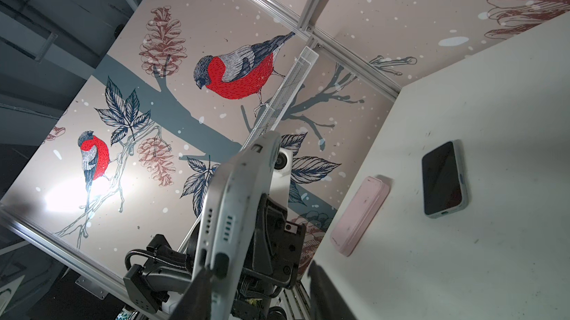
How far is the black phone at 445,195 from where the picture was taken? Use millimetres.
421

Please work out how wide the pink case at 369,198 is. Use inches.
2.8

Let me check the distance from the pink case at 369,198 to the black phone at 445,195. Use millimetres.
186

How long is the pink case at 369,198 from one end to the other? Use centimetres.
19.8

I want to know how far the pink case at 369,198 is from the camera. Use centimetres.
59.3

